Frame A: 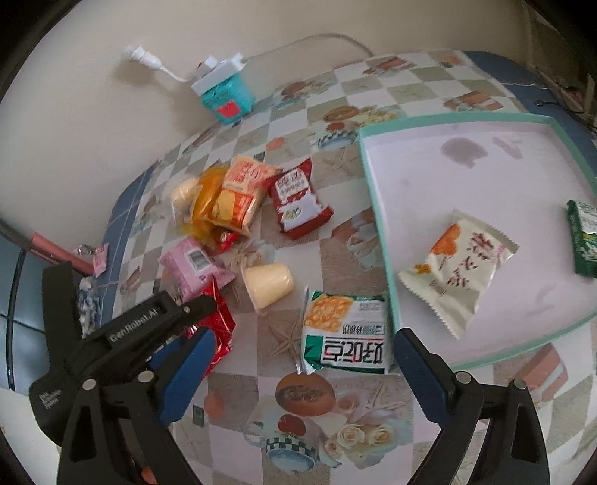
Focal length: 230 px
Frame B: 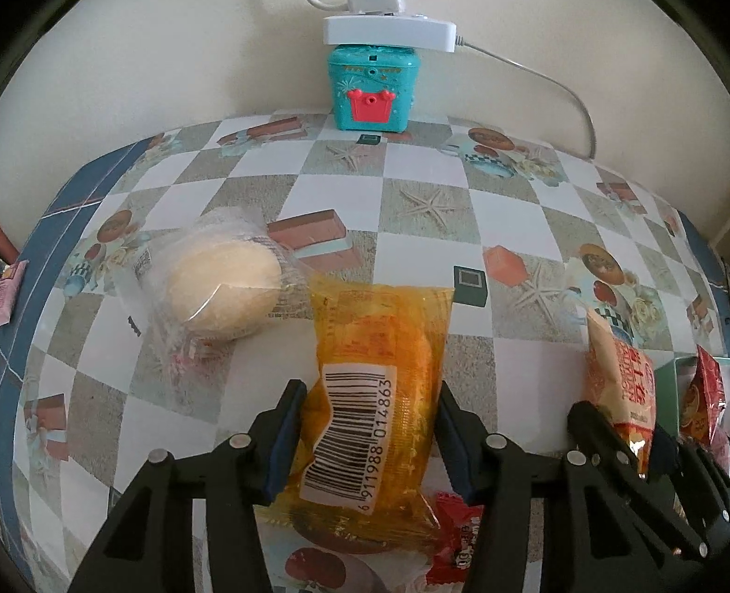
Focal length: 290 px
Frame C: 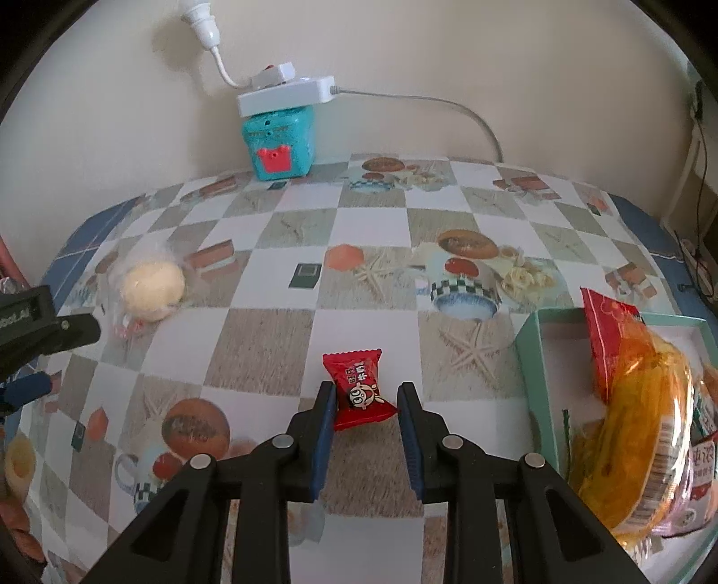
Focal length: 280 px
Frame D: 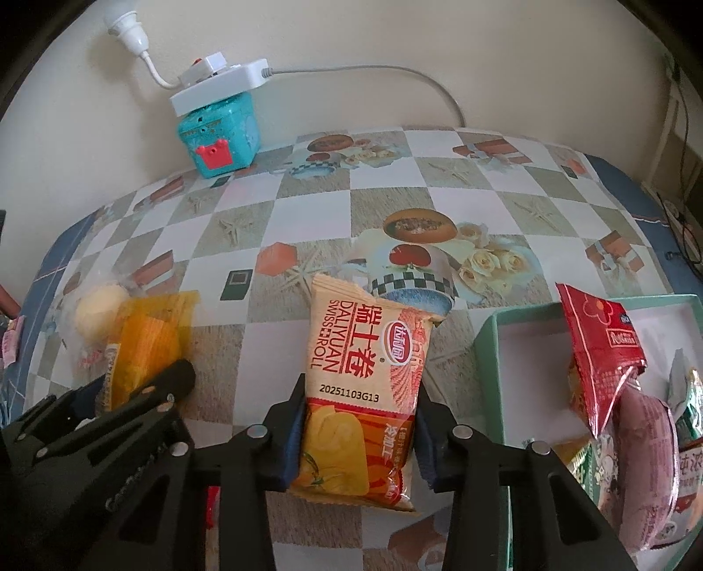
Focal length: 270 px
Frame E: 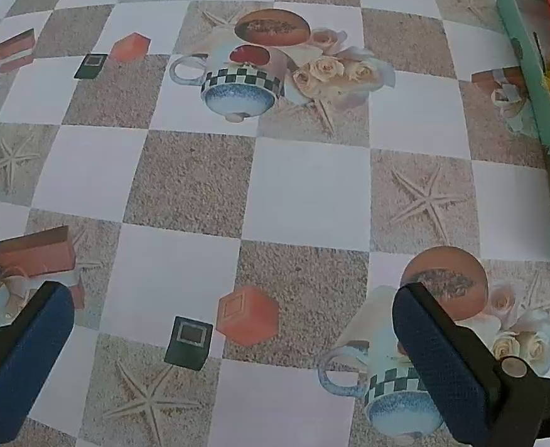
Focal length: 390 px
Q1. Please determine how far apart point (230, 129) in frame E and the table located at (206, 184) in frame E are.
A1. 38 mm.

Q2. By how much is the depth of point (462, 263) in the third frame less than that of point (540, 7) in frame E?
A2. 45 mm.

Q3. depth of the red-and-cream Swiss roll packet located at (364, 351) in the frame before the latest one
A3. 100 mm.

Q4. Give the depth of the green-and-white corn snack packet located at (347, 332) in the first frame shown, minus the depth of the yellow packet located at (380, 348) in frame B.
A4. 62 mm.

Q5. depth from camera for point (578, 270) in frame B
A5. 167 mm.

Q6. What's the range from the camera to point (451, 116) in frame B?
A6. 283 mm.

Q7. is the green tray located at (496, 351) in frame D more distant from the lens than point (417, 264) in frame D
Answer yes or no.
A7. No.

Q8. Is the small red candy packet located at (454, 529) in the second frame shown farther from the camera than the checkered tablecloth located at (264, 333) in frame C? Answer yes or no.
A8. No.

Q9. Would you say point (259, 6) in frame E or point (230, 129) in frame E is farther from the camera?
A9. Point (259, 6) in frame E.

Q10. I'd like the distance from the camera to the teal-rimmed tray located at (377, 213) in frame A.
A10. 168 mm.

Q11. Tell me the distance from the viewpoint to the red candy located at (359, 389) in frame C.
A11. 114 mm.

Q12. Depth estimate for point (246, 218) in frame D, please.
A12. 212 mm.

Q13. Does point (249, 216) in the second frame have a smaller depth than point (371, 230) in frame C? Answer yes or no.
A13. Yes.

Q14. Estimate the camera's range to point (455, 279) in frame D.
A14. 161 mm.

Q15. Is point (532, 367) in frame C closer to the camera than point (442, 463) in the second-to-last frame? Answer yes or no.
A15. No.

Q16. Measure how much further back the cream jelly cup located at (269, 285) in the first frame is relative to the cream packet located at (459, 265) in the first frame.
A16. 51 mm.

